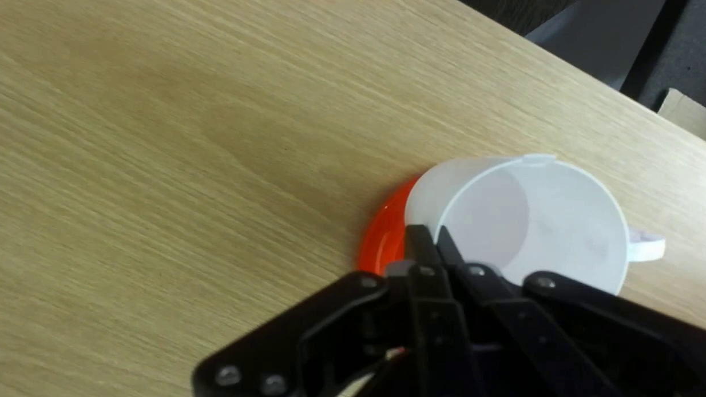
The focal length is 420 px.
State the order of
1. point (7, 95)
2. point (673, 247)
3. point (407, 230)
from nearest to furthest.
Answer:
point (407, 230)
point (7, 95)
point (673, 247)

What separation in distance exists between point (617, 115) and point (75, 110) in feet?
1.17

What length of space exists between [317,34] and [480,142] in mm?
130

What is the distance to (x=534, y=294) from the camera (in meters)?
0.12

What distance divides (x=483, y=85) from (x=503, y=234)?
0.11m

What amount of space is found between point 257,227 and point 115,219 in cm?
8.9

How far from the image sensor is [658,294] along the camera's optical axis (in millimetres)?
303

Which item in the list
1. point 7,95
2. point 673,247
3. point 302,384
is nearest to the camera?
point 302,384

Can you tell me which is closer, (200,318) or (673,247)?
(200,318)

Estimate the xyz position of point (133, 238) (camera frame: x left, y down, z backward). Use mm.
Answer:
(141, 26, -270)

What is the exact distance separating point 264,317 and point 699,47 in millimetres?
519

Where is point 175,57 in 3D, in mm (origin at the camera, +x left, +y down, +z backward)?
(111, -88, -265)

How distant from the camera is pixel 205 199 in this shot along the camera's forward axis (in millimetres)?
272

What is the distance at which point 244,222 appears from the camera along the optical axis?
0.28m

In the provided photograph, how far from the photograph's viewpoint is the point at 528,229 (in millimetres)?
219

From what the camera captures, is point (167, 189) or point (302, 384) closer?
point (302, 384)

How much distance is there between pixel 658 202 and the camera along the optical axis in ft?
0.98

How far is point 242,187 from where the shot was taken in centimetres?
27.3

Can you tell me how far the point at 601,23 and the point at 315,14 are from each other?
0.53m

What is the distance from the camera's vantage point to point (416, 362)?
82 mm

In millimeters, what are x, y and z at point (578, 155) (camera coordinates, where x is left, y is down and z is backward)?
(-156, -30, -291)

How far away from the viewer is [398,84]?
10.93 inches

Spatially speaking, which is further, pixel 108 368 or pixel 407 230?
pixel 108 368
